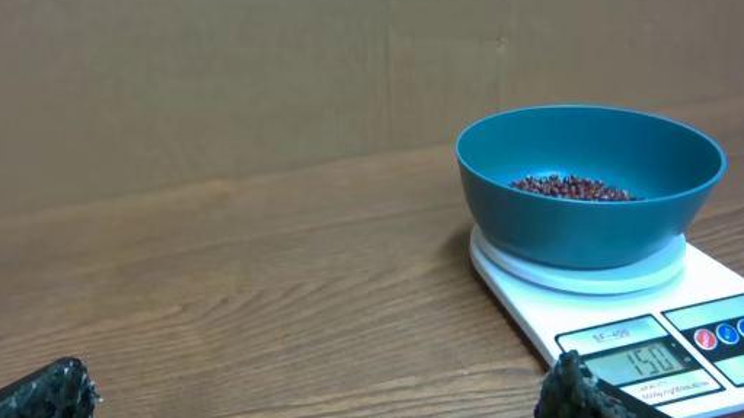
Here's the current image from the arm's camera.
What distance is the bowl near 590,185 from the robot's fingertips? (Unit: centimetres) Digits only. 36.5
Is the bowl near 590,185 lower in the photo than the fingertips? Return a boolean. false
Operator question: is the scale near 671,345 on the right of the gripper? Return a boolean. true
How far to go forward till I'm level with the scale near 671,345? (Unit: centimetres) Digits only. 14.5
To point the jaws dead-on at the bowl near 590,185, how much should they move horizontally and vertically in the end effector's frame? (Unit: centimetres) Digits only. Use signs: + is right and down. (21.7, 7.1)
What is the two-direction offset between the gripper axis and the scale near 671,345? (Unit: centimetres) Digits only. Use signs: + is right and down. (20.6, 11.6)
